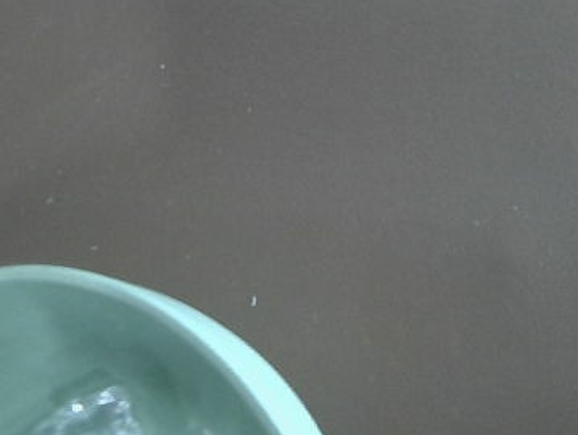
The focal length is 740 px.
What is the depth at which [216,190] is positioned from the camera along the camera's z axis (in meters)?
0.218

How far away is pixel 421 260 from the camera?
21.5 cm

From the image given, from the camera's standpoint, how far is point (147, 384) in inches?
8.15

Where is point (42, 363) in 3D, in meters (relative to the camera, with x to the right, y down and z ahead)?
(-0.067, 0.040, 0.206)

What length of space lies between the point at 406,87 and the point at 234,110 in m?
0.051

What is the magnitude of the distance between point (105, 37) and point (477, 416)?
154mm

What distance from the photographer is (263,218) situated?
0.218 meters

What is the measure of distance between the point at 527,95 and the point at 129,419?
14.4cm

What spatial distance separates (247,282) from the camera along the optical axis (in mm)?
218

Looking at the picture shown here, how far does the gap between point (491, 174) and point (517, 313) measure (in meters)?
0.040

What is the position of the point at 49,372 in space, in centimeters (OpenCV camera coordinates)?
(-6.6, 4.2, 20.6)

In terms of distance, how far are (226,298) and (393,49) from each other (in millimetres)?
88

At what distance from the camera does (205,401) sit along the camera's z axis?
205mm

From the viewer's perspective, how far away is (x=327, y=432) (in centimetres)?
21.5

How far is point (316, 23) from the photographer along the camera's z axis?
217mm

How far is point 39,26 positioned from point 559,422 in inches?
7.49

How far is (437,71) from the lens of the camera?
21.5 centimetres

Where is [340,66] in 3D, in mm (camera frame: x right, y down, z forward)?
(15, -44, 217)
